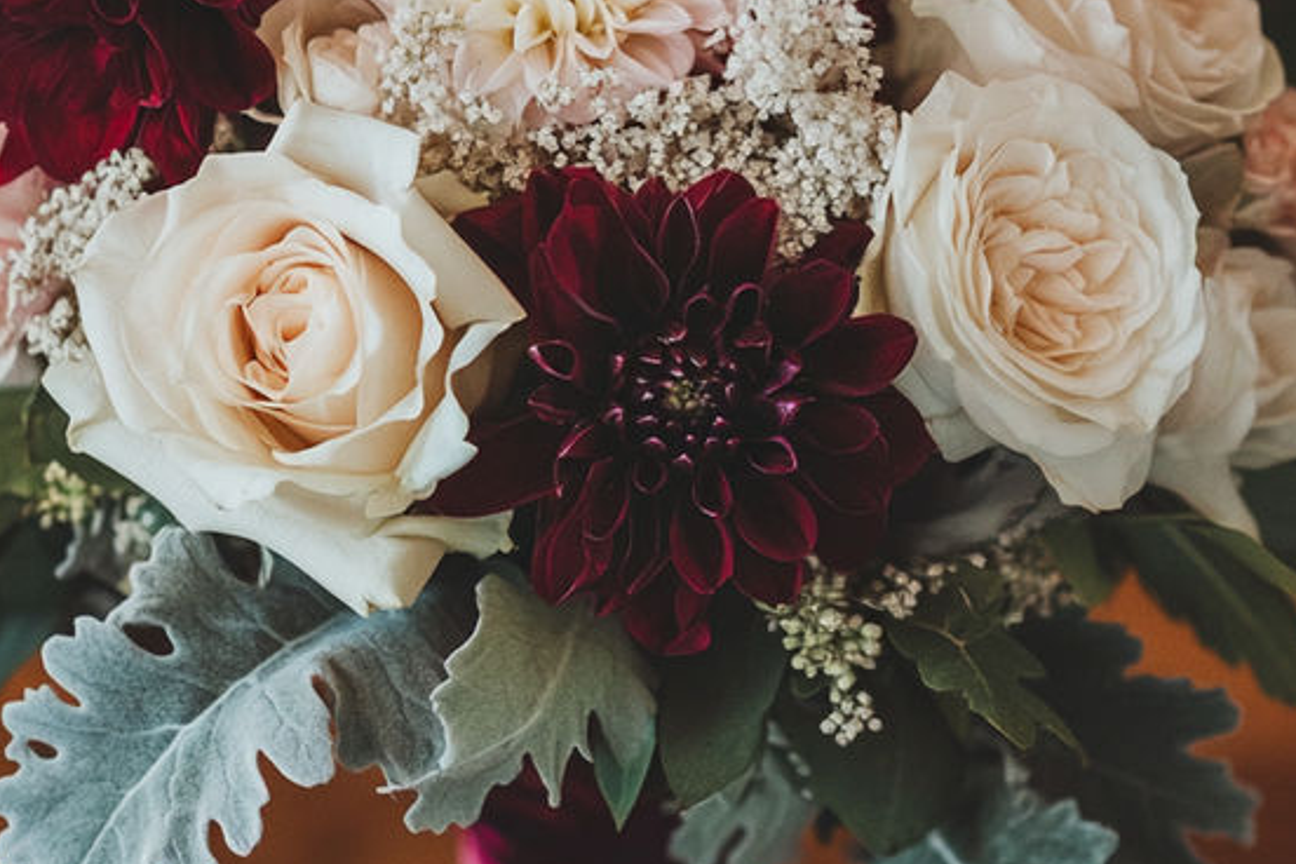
1. How wide do my fingers need to spread to hold the ivory garden rose at (x=294, y=353) in cm?
about 7.8 centimetres
2. What's the distance to the ivory garden rose at (x=294, y=353) from the camera position in cm?
about 57.6 centimetres
3. Report the depth value at the silvery green foliage at (x=205, y=729). (Unit: cm)
about 60.1 centimetres
